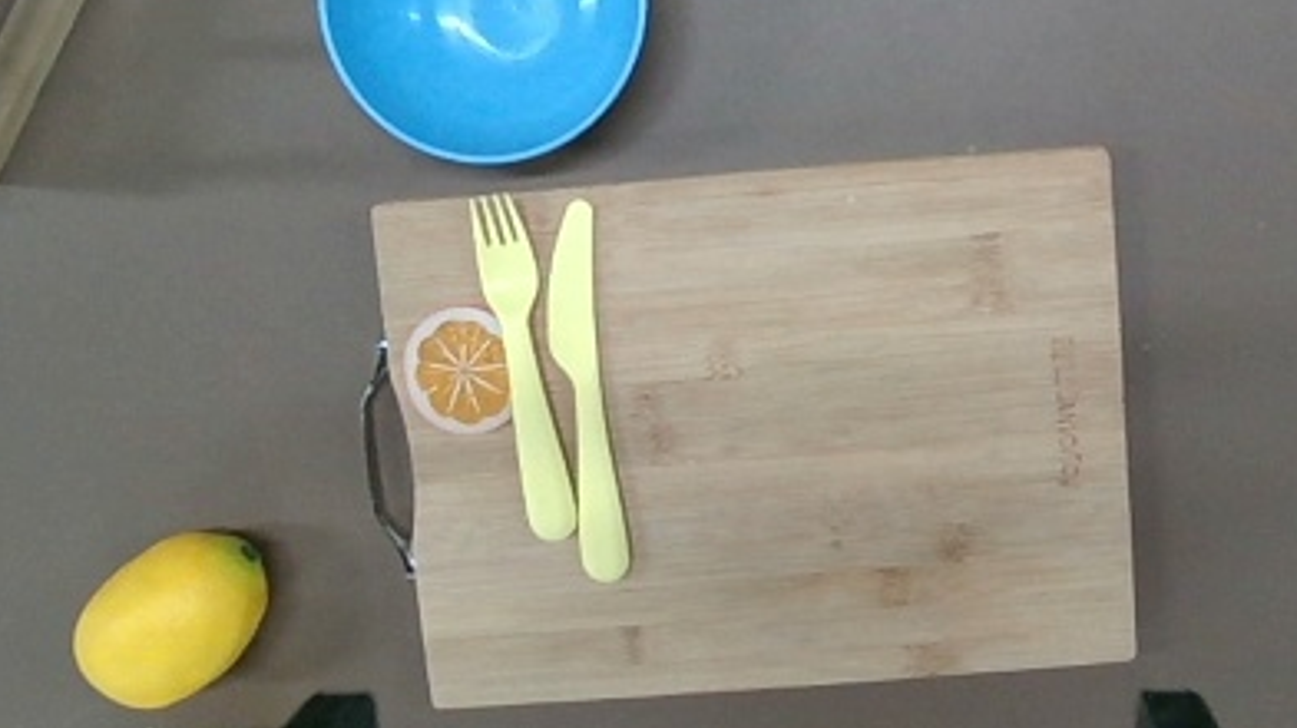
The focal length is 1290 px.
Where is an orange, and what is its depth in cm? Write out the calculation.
Pixel: (451, 355)
Opposite edges: (456, 309), (456, 431)
Size in pixels = 431 - 309 = 122 px
True size ≈ 5.5 cm
Depth = focal length × true size / size in pixels = 1290 × 5.5 / 122 = 58.2 cm
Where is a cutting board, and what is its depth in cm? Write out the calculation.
Pixel: (865, 362)
Opposite edges: (412, 458), (1121, 402)
Size in pixels = √((1121 - 412)² + (458 - 402)²) = 711 px
True size ≈ 32.0 cm
Depth = focal length × true size / size in pixels = 1290 × 32.0 / 711 = 58.1 cm
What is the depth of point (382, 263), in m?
0.569
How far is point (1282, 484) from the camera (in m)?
0.592
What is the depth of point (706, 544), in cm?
58.3
